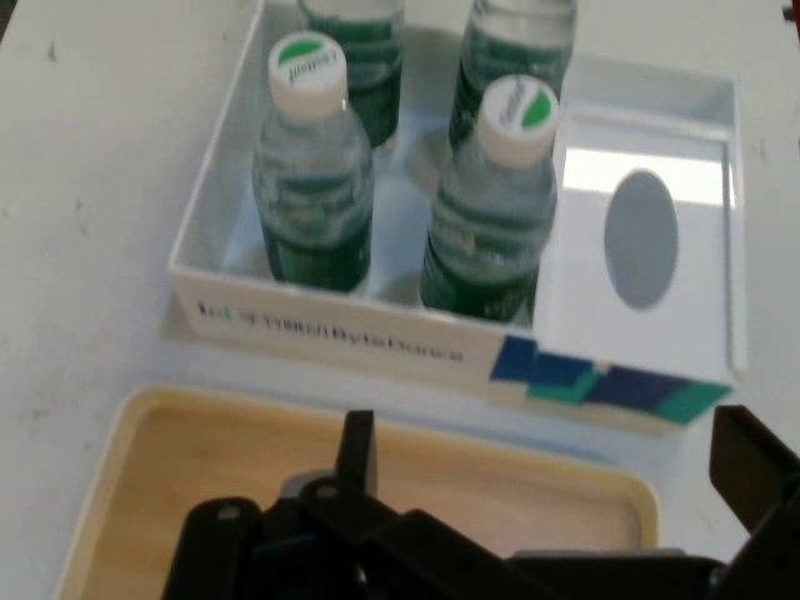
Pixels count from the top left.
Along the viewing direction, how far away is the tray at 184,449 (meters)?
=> 0.431 m from the camera.
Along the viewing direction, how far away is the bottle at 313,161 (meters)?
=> 0.338 m from the camera.
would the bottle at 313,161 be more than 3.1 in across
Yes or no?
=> no
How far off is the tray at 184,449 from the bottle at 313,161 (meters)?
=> approx 0.193 m
